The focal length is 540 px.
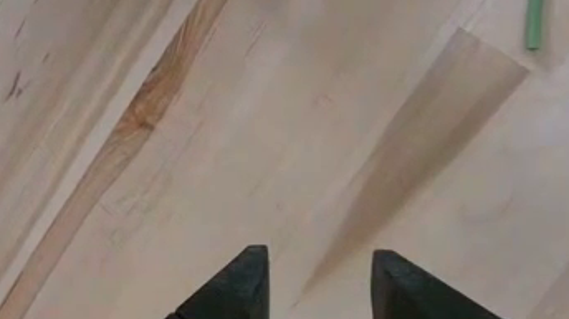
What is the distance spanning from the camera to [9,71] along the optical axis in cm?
23.7

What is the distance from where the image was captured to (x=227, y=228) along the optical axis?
8.50 inches

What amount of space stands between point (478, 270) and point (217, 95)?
12.3 centimetres

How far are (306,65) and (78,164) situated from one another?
0.11 metres

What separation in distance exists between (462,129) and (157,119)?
0.12 meters

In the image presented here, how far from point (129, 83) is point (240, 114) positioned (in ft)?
0.17

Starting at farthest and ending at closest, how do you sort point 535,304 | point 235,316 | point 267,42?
point 267,42 > point 535,304 > point 235,316

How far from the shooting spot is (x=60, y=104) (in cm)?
23.2

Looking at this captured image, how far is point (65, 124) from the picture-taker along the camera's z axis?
23.1cm

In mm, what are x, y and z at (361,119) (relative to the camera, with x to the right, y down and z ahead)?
(30, -15, 210)

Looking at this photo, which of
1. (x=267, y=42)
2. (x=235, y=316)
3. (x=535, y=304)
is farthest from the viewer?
(x=267, y=42)

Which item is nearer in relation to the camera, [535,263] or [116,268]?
[535,263]

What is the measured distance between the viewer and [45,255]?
0.750ft

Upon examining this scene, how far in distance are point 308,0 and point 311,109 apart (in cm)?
4.4

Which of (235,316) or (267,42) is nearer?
(235,316)

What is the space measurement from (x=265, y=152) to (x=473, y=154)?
80 millimetres

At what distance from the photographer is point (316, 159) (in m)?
0.21

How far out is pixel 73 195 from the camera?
0.23m

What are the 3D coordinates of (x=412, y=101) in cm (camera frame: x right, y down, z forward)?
(4.9, -2.2, 20.7)

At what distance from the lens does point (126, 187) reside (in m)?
0.22

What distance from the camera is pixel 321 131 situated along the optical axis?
0.697ft

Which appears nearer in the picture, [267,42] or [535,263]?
[535,263]

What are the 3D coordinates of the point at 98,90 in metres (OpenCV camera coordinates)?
(-0.080, -0.030, 0.229)
